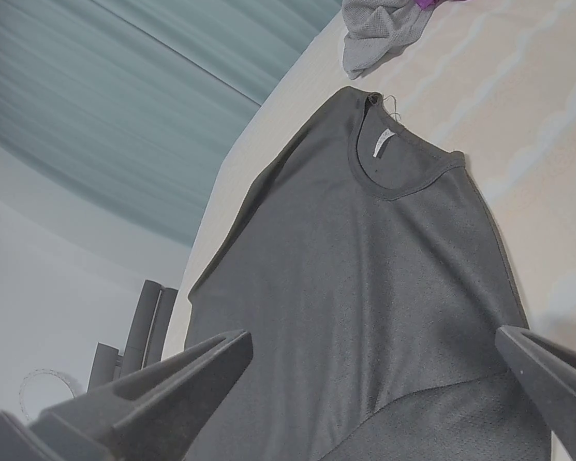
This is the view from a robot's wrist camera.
Q: distance between the point at x=433, y=39 and the point at x=146, y=49?
[A] 310 cm [B] 180 cm [C] 105 cm
Answer: [B]
How far is the point at x=218, y=196 from where the picture was taken?
[A] 108 cm [B] 23 cm [C] 50 cm
Answer: [A]
How far does the point at x=218, y=196 sit from the point at x=345, y=259?
[A] 92 cm [B] 159 cm [C] 274 cm
Answer: [A]
